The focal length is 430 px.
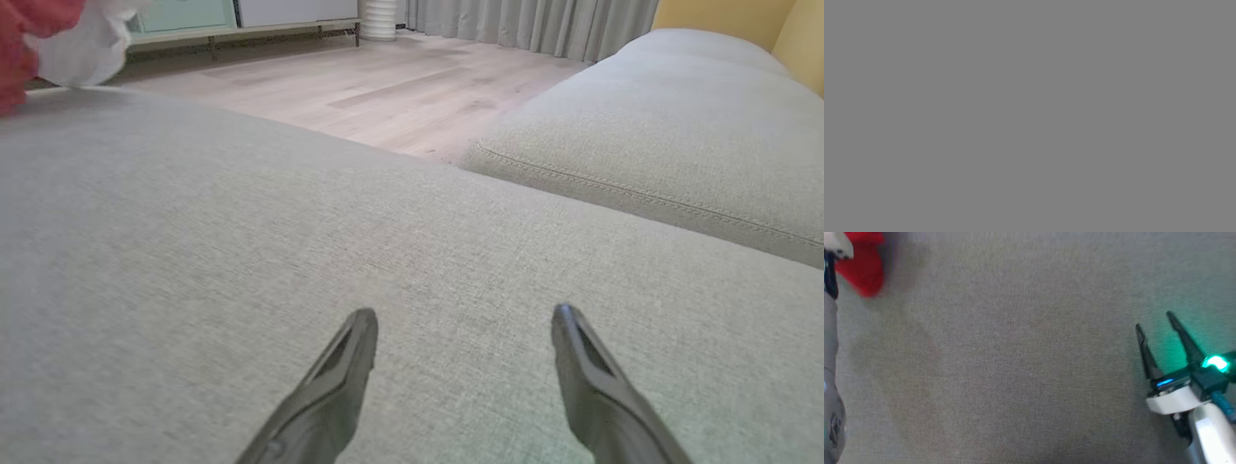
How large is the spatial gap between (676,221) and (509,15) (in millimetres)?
3482

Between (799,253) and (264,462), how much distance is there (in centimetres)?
47.0

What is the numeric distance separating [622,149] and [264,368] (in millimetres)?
440

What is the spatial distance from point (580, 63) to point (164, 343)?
11.535ft

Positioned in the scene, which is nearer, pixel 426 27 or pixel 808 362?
pixel 808 362

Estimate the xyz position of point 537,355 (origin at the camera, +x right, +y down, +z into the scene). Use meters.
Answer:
(0.045, 0.044, 0.147)

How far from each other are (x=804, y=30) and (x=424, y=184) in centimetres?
195.3

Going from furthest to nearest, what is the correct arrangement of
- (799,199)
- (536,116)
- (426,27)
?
(426,27), (536,116), (799,199)

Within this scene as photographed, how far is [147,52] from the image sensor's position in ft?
7.65

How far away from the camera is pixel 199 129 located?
36.0cm

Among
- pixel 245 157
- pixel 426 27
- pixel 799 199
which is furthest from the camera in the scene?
pixel 426 27

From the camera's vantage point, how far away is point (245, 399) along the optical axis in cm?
13.1

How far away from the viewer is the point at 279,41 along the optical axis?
297.8 cm

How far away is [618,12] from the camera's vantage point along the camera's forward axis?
9.956 ft

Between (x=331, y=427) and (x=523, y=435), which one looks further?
(x=523, y=435)

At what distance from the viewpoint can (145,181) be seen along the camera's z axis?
26.4cm

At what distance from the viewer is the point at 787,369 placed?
14.6cm

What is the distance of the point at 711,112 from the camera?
551 mm

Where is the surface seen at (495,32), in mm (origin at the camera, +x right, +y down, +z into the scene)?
(665, -1558, 3535)

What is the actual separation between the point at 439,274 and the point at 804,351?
15.9 cm

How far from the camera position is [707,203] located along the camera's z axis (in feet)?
1.28

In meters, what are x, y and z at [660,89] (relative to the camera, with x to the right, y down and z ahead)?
(0.385, -0.222, 0.659)

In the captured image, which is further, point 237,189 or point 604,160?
point 604,160
